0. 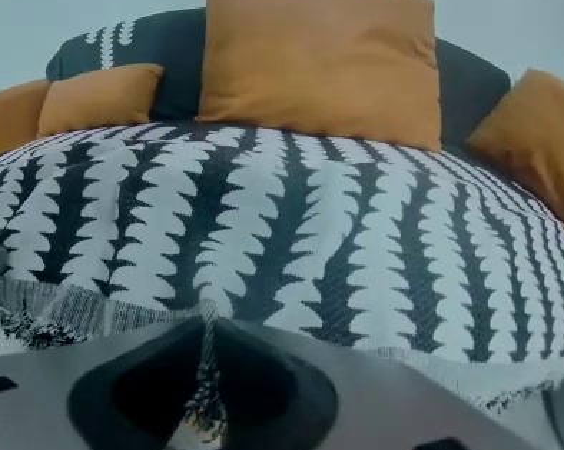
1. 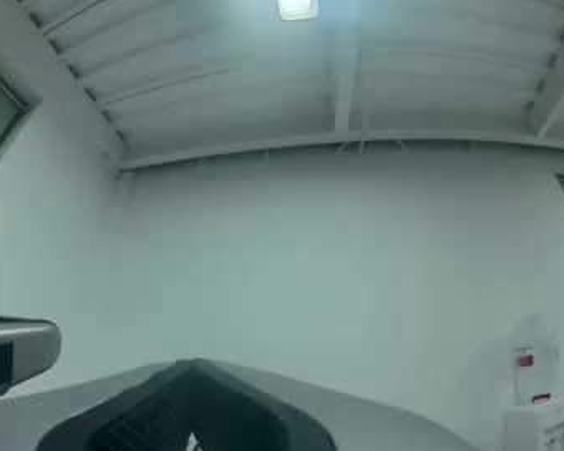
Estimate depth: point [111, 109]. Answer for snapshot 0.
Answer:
0.327 m.
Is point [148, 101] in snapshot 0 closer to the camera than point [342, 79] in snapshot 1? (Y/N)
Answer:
Y.
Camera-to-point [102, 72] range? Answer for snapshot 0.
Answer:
0.318 m.
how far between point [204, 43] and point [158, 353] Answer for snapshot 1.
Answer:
1.946 m.
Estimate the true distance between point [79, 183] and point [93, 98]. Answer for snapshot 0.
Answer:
0.412 m.
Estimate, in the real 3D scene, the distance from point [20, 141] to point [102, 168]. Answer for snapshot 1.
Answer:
0.747 m.
